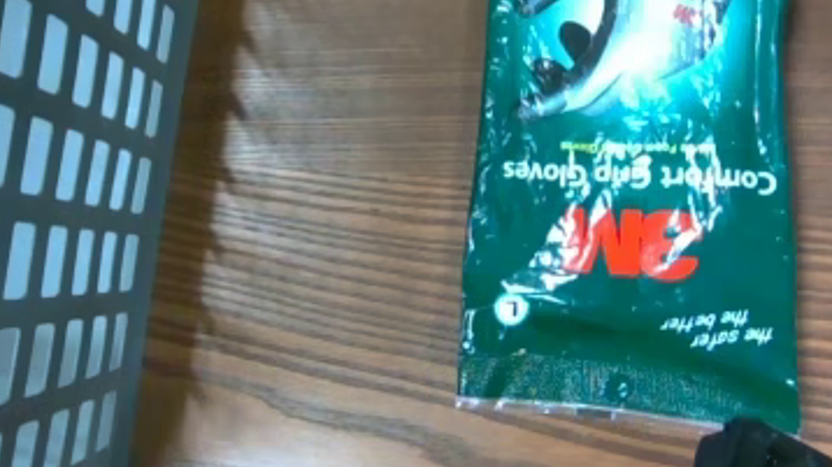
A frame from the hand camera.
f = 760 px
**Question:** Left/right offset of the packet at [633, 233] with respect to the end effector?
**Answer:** Right: 123 millimeters.

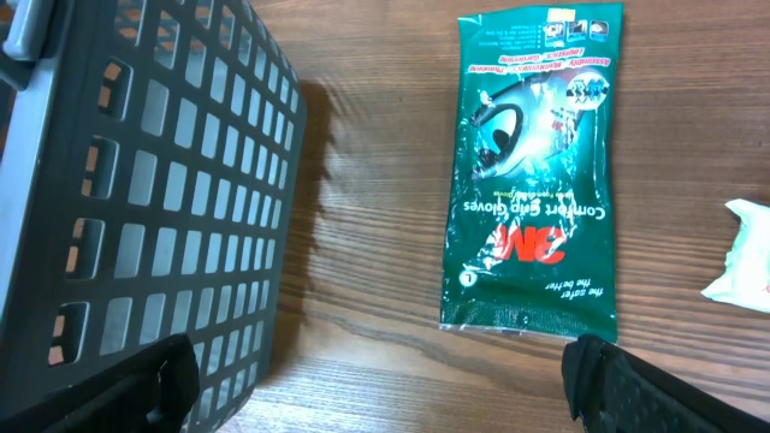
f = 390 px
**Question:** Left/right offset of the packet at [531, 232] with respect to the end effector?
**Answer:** Right: 124 millimeters.

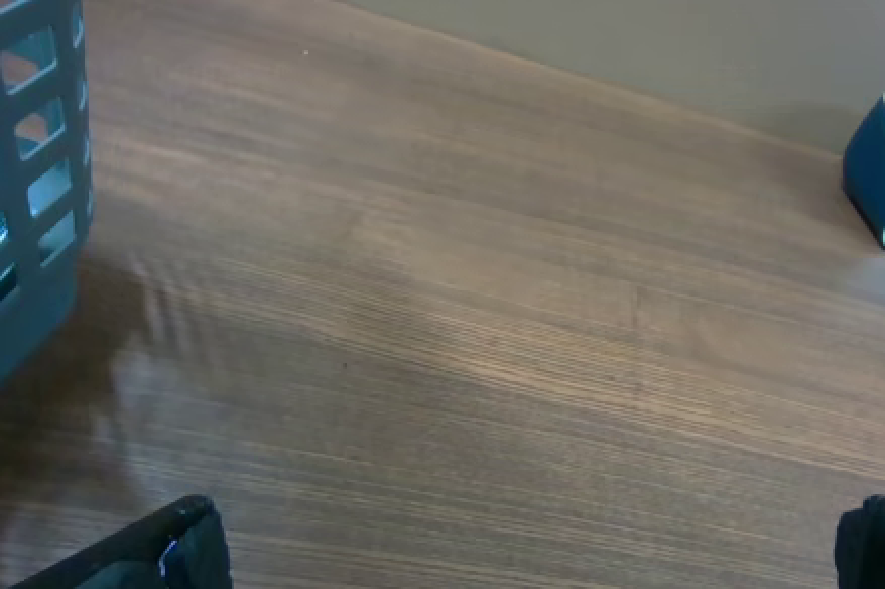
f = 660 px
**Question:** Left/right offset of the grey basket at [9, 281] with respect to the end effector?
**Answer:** Left: 180 millimeters.

